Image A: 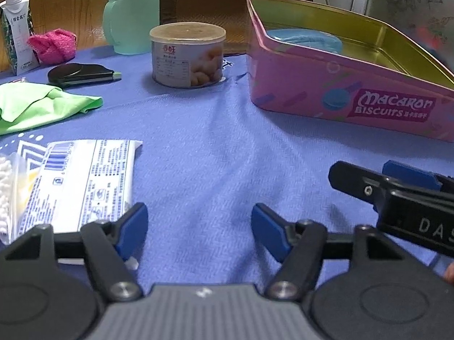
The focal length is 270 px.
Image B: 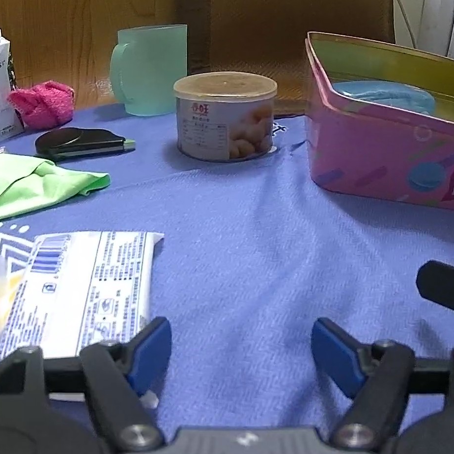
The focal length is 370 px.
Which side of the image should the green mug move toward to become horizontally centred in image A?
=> Right
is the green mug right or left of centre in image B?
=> Left
